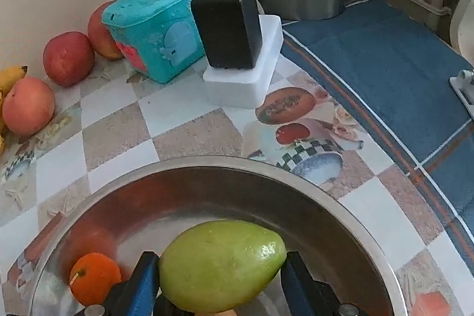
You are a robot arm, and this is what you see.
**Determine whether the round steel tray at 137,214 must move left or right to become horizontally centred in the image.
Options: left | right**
right

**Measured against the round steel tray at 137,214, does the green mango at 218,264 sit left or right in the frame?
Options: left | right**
right

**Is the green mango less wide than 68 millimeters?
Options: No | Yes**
Yes

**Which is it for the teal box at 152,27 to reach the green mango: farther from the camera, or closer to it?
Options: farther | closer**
closer

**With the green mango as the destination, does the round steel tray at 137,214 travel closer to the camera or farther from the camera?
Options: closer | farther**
closer

